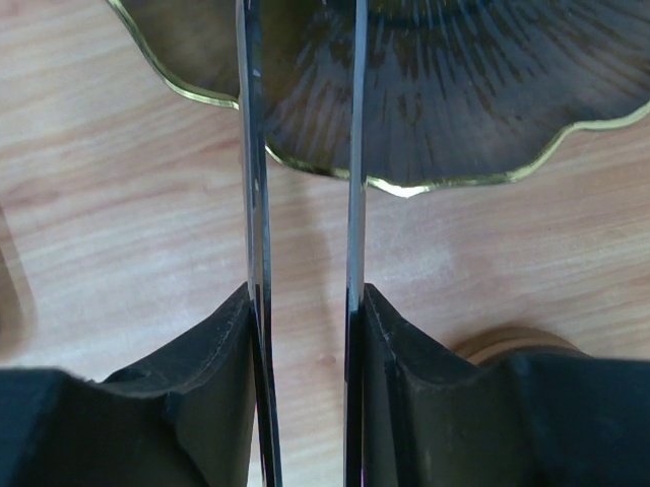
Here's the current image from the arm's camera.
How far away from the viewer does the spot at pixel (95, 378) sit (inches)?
About 7.6 inches.
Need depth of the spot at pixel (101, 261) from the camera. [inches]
About 7.3 inches.
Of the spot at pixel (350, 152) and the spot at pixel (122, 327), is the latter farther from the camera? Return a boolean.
True
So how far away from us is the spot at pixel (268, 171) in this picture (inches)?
About 7.3 inches.
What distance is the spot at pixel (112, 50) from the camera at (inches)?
About 6.8 inches.
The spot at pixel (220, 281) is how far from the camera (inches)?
About 7.5 inches.
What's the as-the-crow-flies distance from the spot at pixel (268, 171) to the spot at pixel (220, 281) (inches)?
About 2.1 inches.
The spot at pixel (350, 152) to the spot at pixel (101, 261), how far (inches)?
About 4.6 inches.
